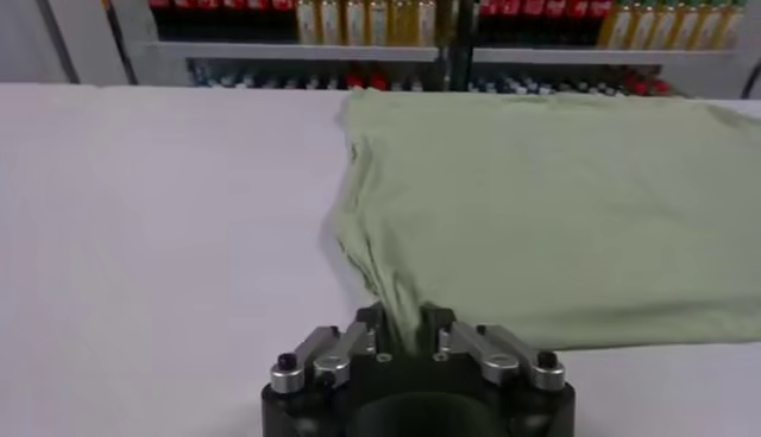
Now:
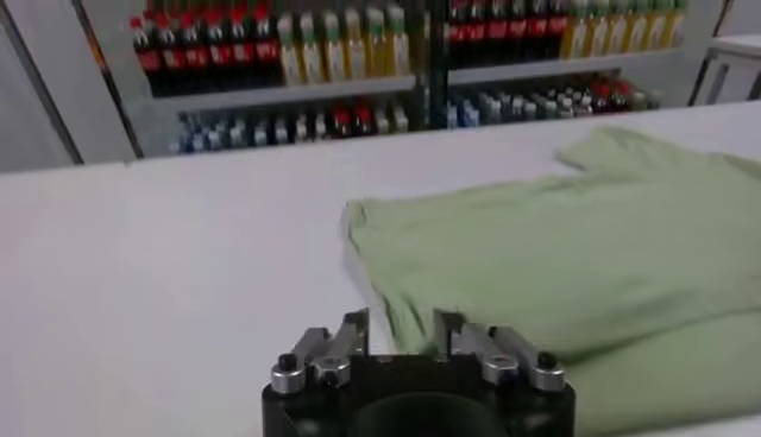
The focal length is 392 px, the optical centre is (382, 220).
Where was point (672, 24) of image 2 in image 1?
[727, 22]
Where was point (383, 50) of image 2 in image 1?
[407, 15]
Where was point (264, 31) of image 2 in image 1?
out of view
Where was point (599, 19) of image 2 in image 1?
[646, 8]
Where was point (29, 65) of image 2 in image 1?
out of view
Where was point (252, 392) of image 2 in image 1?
[162, 351]
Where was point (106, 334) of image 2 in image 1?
out of view
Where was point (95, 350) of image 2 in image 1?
out of view
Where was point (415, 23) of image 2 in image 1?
out of view
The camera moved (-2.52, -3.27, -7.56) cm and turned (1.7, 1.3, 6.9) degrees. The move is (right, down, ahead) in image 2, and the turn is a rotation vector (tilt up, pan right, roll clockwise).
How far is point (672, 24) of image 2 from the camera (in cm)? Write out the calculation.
In image 1: (727, 22)
Lens distortion: small
Without the rotation = (727, 22) rotated by (-1.7, -1.3, -6.9) degrees = (682, 2)
Parallax in y = 2 - 24 = -22 px
Pixels from centre = 2 - 220 = -218 px
Depth = (focal length * move down - pixels from centre * move ahead) / parallax = (392 * (-3.27) - (-218) * (-7.56)) / (-22) = (-1281.84 - 1648.08) / (-22) = -2929.92 / (-22) = 133.2 cm
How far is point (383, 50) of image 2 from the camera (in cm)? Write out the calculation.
In image 1: (407, 15)
Lens distortion: small
Without the rotation = (407, 15) rotated by (-1.7, -1.3, -6.9) degrees = (374, 29)
Parallax in y = 29 - 50 = -21 px
Pixels from centre = 29 - 220 = -191 px
Depth = (focal length * move down - pixels from centre * move ahead) / parallax = (392 * (-3.27) - (-191) * (-7.56)) / (-21) = (-1281.84 - 1443.96) / (-21) = -2725.8 / (-21) = 129.8 cm
